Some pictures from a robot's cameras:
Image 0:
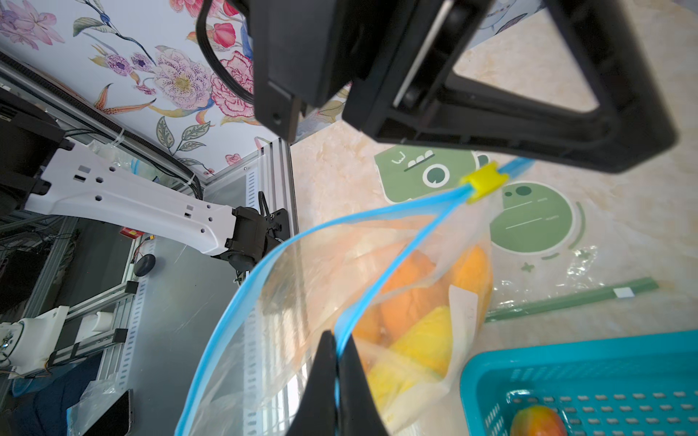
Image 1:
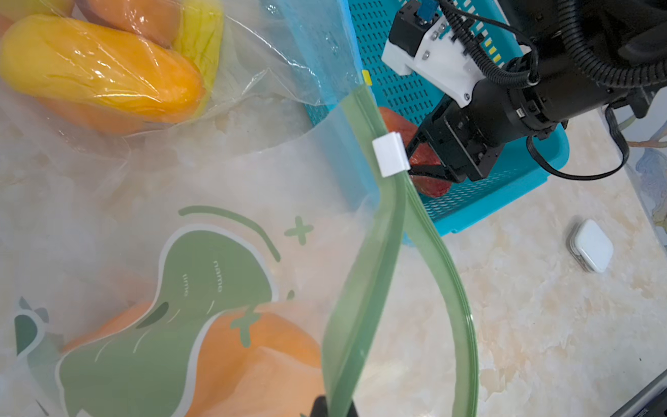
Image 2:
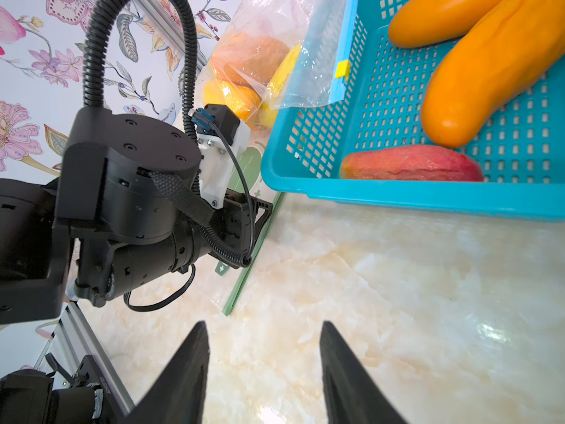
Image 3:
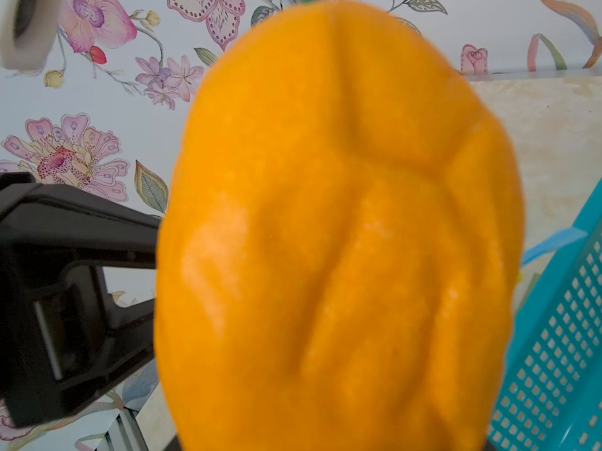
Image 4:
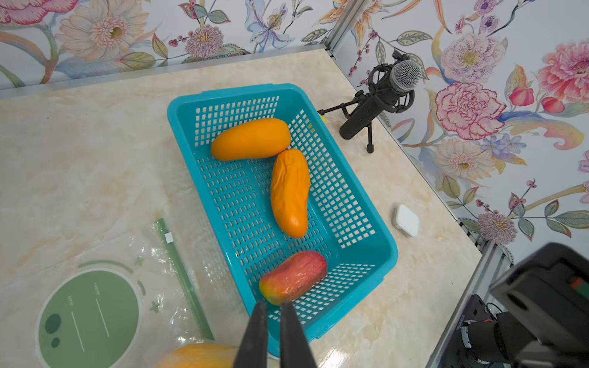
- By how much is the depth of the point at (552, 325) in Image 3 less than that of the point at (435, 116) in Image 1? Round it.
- 6 centimeters
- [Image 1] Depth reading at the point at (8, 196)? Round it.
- 28 centimeters
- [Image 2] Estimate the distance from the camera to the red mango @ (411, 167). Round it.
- 22 centimeters
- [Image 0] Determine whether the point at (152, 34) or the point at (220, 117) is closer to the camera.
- the point at (152, 34)
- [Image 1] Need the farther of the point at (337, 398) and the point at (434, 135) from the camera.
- the point at (434, 135)
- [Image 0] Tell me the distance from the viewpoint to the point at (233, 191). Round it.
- 65 centimeters
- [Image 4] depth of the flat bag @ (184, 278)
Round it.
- 35 centimeters
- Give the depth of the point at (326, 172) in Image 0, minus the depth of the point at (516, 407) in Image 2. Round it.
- 37 centimeters
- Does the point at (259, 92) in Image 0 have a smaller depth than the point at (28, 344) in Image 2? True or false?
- true
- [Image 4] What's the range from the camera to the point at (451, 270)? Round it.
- 62 centimeters
